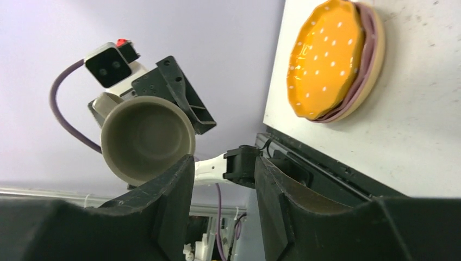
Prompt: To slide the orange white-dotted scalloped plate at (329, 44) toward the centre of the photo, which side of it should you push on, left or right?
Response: Right

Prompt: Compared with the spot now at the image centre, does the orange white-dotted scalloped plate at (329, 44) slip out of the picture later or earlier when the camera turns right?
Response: Later

